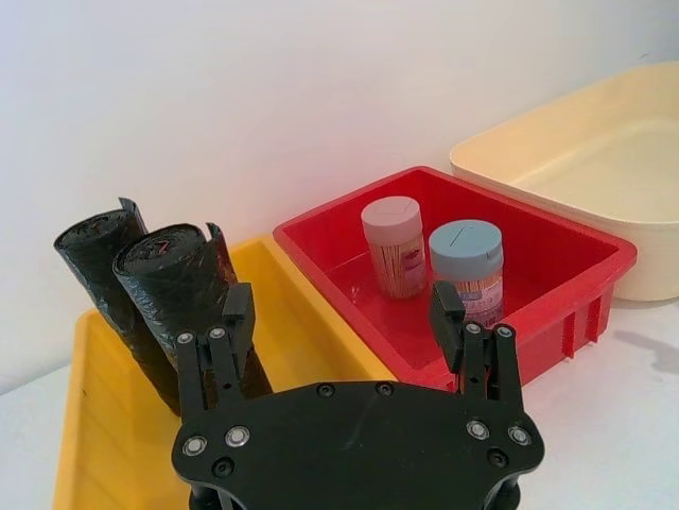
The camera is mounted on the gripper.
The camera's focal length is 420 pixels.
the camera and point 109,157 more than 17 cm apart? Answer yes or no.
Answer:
Yes.
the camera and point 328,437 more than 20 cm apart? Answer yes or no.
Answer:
No.
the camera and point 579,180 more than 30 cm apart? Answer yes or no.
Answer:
Yes.
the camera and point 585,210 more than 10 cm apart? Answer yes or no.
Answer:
Yes.
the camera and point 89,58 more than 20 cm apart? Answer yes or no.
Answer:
Yes.
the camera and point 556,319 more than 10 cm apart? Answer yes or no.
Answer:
Yes.
